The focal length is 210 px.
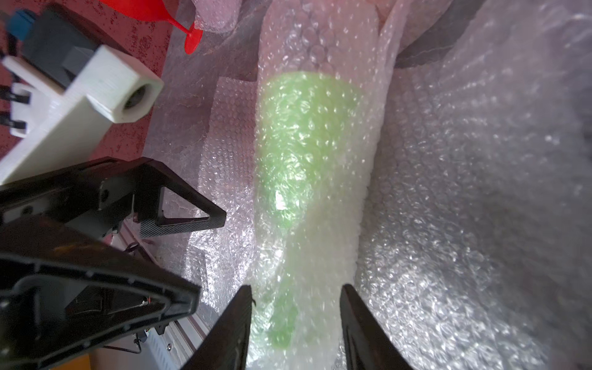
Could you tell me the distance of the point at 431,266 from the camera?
0.152 metres

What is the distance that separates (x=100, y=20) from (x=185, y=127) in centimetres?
36.7

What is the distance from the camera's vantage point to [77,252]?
0.086m

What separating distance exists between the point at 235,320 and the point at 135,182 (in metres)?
0.154

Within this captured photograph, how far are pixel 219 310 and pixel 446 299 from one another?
265 mm

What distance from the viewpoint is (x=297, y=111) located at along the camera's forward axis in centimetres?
12.7

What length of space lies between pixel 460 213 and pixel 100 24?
0.779 metres

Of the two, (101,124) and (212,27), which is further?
(212,27)

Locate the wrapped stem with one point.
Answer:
(285, 306)

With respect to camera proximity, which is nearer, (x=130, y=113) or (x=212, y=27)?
(x=130, y=113)

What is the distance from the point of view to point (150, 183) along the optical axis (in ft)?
0.594

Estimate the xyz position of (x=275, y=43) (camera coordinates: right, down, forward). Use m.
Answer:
(-0.011, -0.082, 0.132)

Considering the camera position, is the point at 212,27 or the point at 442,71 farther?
the point at 212,27

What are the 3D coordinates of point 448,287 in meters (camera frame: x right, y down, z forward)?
(0.110, 0.069, 0.146)

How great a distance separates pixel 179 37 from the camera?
0.508 m

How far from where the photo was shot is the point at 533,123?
0.427 ft

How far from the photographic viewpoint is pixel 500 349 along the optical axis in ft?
0.418

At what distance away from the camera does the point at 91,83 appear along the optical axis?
105 mm
